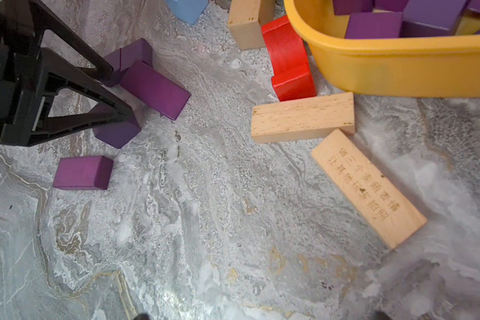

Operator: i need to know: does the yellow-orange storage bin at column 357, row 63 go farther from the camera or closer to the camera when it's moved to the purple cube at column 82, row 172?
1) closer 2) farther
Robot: 2
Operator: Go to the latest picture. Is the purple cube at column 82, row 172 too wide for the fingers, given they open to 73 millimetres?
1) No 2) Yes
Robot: 1
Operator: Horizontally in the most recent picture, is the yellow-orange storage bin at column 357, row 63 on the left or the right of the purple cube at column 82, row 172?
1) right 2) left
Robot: 1
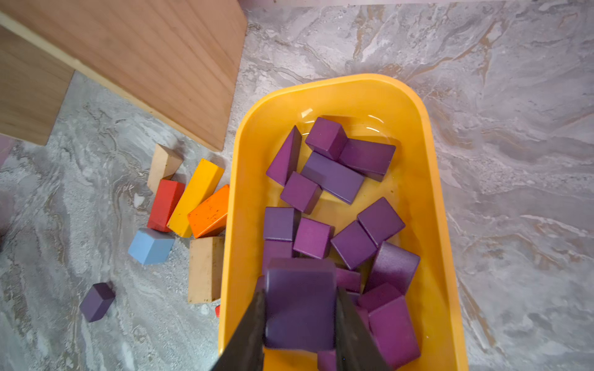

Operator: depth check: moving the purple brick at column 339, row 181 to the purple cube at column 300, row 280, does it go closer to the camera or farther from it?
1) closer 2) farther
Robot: 1
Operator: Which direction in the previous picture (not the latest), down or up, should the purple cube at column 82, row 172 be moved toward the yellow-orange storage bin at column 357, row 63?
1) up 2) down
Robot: 1
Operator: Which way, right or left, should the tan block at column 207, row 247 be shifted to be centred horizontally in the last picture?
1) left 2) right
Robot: 2
